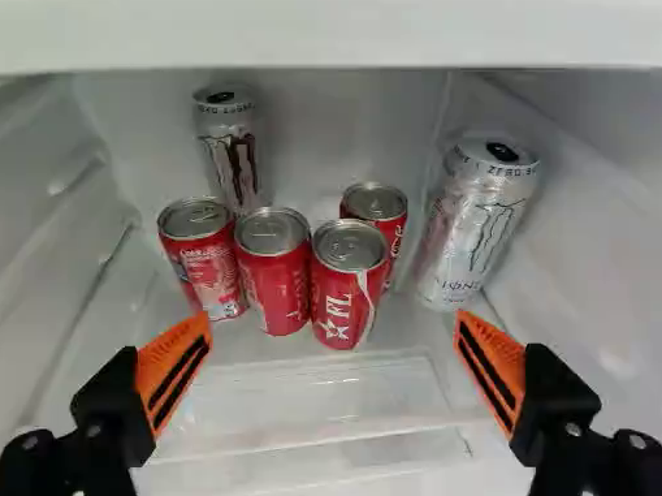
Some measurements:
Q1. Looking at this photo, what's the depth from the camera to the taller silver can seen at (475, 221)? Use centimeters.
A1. 22.6 cm.

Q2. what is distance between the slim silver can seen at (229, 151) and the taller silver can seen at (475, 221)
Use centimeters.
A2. 21.3 cm.

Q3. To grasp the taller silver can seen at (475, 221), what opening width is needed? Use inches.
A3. 2.5 in.

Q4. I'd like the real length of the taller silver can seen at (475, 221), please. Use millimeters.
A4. 152 mm.

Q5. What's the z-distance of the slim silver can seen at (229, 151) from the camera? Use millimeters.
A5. 277 mm.

